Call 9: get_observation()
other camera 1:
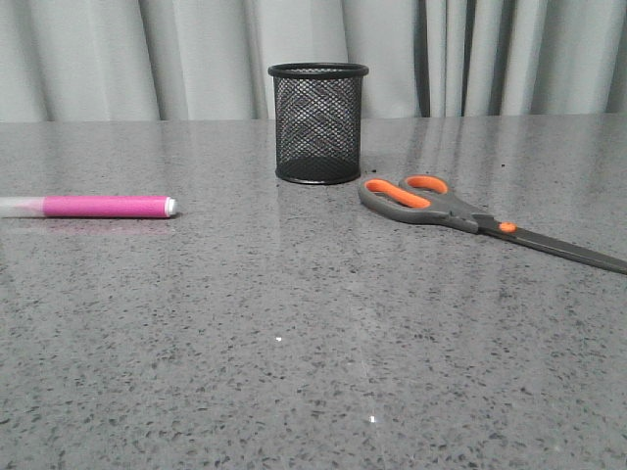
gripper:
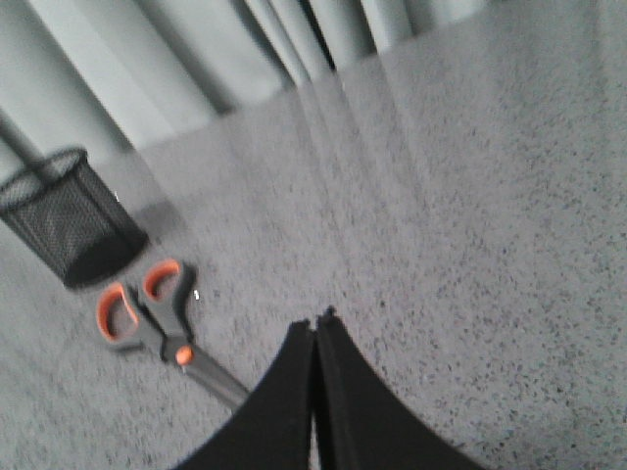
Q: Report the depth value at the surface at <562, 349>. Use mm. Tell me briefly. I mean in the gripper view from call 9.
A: It's 215 millimetres away.
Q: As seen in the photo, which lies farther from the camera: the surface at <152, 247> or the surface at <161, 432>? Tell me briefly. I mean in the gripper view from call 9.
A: The surface at <152, 247>.
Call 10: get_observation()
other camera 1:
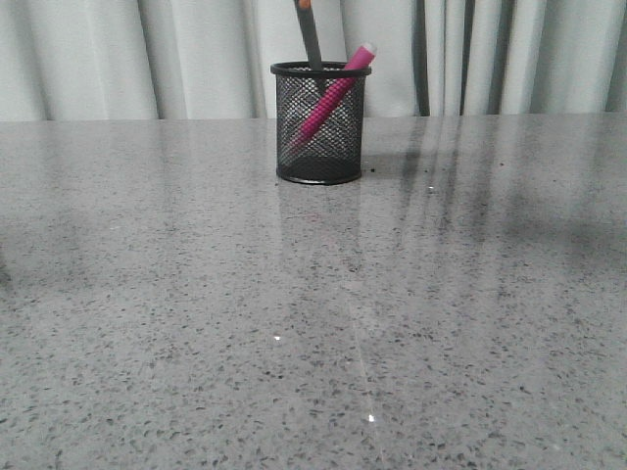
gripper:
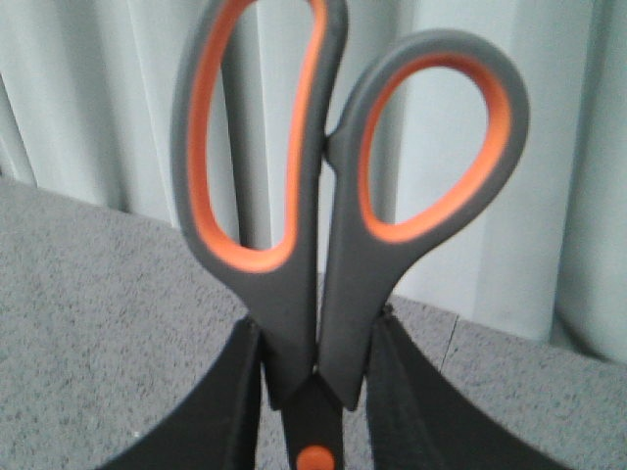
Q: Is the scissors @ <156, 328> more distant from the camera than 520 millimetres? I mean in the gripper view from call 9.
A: Nope
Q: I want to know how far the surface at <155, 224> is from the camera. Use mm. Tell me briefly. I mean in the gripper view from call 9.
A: 470 millimetres, roughly.
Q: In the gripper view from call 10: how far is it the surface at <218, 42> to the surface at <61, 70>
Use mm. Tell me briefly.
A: About 442 millimetres apart.
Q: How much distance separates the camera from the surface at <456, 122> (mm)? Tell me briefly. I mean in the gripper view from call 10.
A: 332 millimetres from the camera.
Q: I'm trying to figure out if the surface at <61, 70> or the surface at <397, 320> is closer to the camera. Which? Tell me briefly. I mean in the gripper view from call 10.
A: The surface at <397, 320> is nearer the lens.
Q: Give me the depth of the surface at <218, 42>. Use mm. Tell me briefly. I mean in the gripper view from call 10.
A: Roughly 105 millimetres from the viewpoint.
